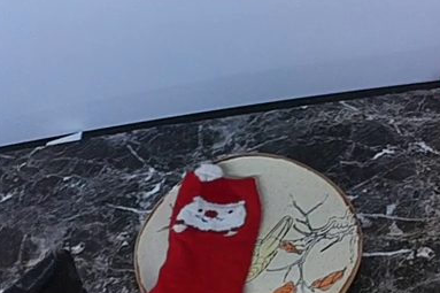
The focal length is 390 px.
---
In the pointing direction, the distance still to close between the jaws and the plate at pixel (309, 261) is 0.163 m.
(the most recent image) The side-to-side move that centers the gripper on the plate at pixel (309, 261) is 0.042 m right.
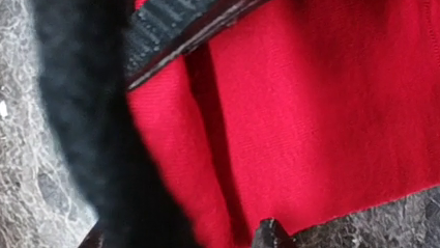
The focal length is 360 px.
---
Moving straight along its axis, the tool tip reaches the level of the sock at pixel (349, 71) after 0.032 m.
